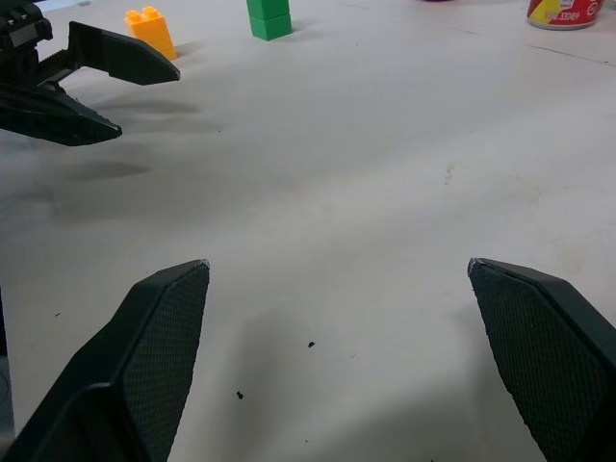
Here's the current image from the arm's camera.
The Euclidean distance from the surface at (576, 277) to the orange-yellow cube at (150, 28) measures 35.8 centimeters.
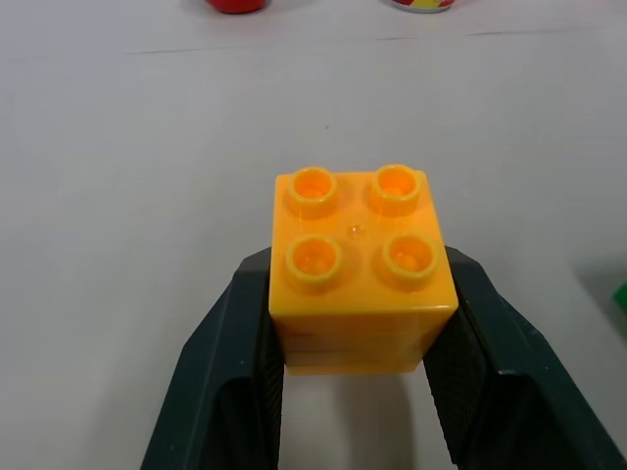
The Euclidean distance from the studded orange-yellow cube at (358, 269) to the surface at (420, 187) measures 2.2 centimeters.
